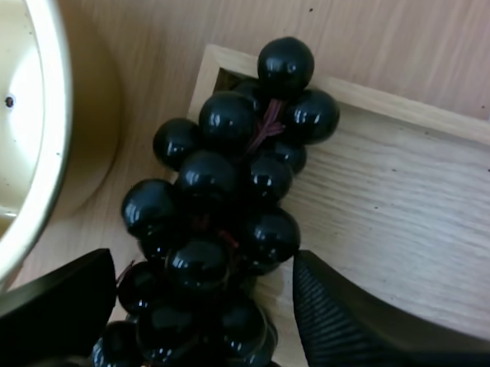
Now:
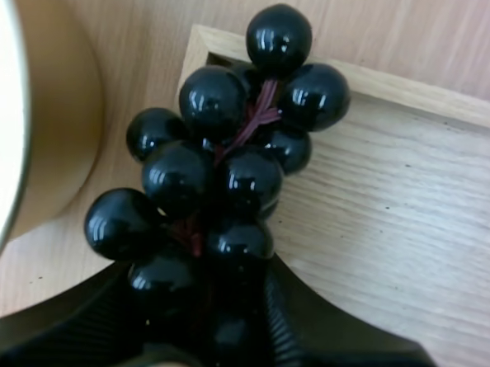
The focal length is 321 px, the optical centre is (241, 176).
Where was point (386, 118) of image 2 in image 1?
[375, 128]
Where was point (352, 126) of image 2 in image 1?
[345, 134]
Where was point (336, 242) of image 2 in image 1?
[331, 238]
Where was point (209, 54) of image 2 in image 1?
[220, 69]
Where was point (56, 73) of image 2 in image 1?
[87, 85]
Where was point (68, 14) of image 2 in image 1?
[93, 32]
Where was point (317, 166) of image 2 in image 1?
[314, 169]
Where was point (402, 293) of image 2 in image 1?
[390, 285]
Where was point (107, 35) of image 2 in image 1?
[126, 50]
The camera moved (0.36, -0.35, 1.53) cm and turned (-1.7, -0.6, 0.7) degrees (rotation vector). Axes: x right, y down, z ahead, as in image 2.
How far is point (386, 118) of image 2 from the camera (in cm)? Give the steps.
Match in image 1: (375, 128)
Lens distortion: small
With the camera's turn undone = (375, 128) rotated by (1.7, 0.6, -0.7) degrees = (379, 116)
Disparity in x = 379 − 386 = -7 px, too small to triangulate
Depth by eye ≈ 12.1 cm
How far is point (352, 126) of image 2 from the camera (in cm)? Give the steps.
Match in image 1: (345, 134)
Lens distortion: small
With the camera's turn undone = (345, 134) rotated by (1.7, 0.6, -0.7) degrees = (349, 123)
Disparity in x = 349 − 352 = -3 px, too small to triangulate
Depth by eye ≈ 12.4 cm
